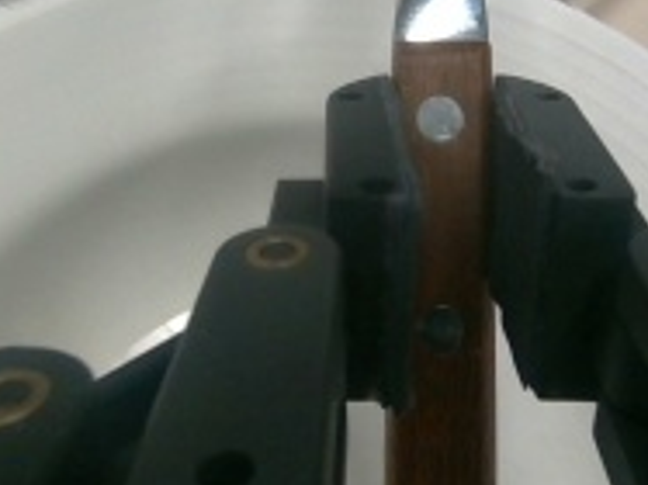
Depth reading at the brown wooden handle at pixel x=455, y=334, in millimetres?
Measured from the camera, the brown wooden handle at pixel x=455, y=334 is 98 millimetres away.
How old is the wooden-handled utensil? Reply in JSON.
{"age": null, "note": "can't tell from the photo"}
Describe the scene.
Two dark gripper jaws are on either side of a brown wooden handle with round metal rivets, and shiny metal shows at its top end. Dark gripper linkages fill the lower left, and behind everything is a pale, curved surface.
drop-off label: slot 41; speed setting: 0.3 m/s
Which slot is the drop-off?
The drop-off is slot 41.
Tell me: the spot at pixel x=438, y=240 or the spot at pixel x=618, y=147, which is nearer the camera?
Of the spot at pixel x=438, y=240 and the spot at pixel x=618, y=147, nearest the camera position is the spot at pixel x=438, y=240.
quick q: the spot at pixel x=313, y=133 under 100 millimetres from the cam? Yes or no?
No
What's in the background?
A large, smooth, white rounded surface, like the inside of a bowl or basin, fills most of the background.
